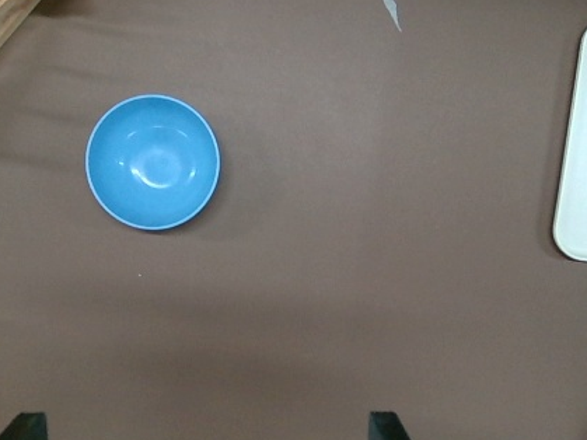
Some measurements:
Would a 60 millimeters gap between the fingers be wide enough for the plate near (153, 156)?
Nope.
Toward which side of the image, left or right, must the plate near (153, 156) move to be horizontally centred?
Right.
